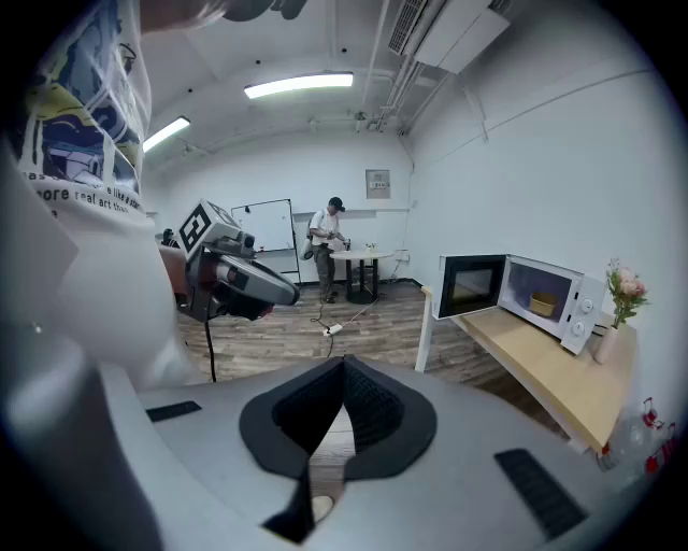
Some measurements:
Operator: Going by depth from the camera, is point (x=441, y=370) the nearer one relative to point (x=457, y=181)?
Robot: yes
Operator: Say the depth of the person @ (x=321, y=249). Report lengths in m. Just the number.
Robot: 2.30
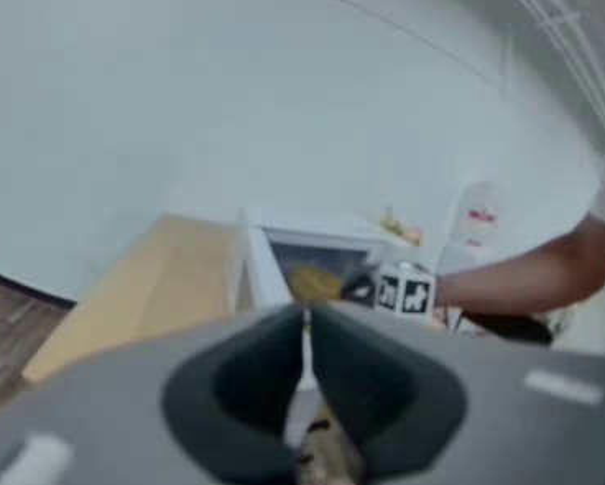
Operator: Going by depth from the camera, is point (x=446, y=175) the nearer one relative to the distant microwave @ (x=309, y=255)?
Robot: no
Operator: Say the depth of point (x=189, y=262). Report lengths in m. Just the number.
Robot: 0.78
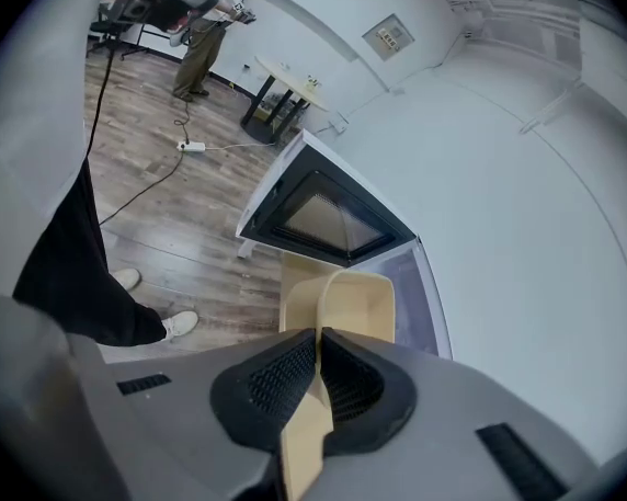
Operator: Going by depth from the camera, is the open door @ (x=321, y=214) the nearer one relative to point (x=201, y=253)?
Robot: yes
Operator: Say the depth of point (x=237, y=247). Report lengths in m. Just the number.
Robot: 1.09
